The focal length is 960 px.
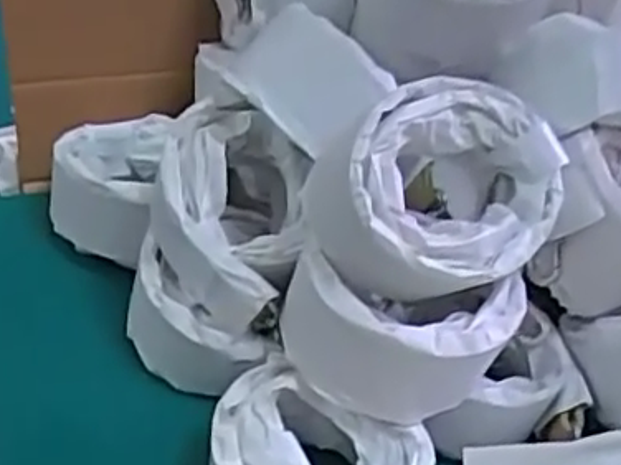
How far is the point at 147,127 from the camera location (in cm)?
56.6

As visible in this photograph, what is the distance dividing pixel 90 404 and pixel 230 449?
107mm

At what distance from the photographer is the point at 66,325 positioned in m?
0.510

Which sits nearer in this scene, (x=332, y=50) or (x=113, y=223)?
(x=332, y=50)

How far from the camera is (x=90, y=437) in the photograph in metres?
0.466

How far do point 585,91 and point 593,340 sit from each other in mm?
118

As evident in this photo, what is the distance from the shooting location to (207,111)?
47.1 centimetres

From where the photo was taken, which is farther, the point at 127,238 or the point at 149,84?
the point at 149,84

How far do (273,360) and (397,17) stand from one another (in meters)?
0.176

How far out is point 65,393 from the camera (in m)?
0.485

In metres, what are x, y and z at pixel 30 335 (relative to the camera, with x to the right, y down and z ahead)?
(-0.149, 0.055, 0.509)

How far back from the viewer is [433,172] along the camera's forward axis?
508 mm

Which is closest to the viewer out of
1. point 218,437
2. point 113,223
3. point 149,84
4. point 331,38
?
point 218,437

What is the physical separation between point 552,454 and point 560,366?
0.076m

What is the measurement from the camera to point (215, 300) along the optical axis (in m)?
0.447

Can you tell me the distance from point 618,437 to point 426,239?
11.5 cm

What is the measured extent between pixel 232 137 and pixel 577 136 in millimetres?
166

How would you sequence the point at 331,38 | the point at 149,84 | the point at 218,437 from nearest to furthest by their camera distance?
the point at 218,437, the point at 331,38, the point at 149,84

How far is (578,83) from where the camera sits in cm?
46.0

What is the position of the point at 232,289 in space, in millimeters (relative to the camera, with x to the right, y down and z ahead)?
(-36, 26, 434)

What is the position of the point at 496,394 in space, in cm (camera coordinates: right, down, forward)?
(8.5, 7.4, 44.1)

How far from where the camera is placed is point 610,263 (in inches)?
17.31
